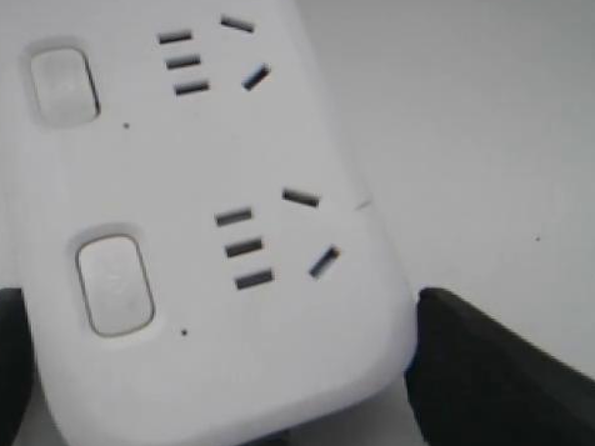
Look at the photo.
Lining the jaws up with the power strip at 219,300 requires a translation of 0.002 m left and 0.021 m up.
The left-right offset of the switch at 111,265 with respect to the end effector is 0.019 m left.
